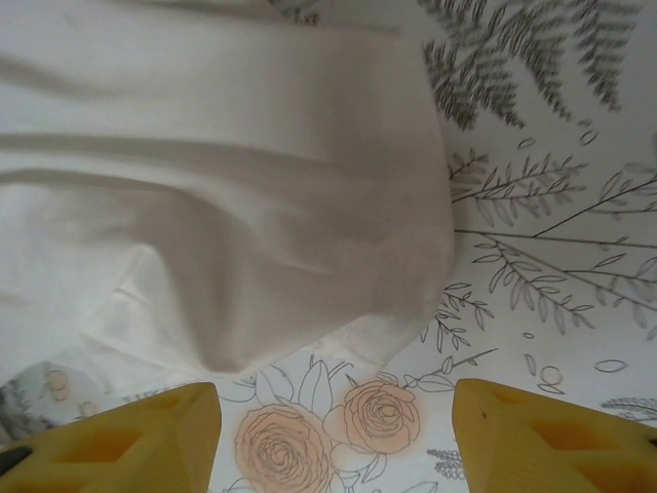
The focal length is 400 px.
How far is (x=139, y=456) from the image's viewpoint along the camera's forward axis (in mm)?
61

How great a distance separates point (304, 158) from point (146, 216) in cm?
5.3

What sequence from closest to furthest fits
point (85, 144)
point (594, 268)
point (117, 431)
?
point (117, 431) → point (594, 268) → point (85, 144)

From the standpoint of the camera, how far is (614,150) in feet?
0.378

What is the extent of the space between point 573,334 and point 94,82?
7.11 inches

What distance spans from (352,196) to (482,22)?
6.7 cm

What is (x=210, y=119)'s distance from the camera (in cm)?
13.5

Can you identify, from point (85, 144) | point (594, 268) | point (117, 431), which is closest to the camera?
point (117, 431)

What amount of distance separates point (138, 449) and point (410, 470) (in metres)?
0.103

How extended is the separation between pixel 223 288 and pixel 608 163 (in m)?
0.122

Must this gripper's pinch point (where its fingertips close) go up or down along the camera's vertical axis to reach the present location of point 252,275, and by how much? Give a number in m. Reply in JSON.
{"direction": "up", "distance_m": 0.026}

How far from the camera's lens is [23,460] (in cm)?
6.1

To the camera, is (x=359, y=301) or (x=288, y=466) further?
(x=288, y=466)

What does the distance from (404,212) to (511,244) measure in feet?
0.113

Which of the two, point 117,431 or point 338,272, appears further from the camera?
point 338,272

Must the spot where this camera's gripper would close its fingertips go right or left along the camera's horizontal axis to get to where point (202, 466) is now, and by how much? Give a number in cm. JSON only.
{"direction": "left", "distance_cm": 2.8}

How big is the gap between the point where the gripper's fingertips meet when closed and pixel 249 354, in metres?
0.044

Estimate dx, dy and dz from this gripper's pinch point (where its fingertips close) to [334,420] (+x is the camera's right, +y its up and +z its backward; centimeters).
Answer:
(0.0, -2.6, -4.9)

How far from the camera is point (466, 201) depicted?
127mm

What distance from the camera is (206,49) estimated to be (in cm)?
13.3

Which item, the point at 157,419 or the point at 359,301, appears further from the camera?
the point at 359,301

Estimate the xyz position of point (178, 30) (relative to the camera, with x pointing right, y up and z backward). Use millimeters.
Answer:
(-52, 73, -134)

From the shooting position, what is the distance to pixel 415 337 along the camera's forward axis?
0.131 metres

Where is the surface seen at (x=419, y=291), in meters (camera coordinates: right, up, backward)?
(0.028, -0.014, -0.128)

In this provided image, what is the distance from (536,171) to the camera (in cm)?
12.1

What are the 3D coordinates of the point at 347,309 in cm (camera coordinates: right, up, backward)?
(0.5, -2.0, -12.7)

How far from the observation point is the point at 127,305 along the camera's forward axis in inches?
4.98
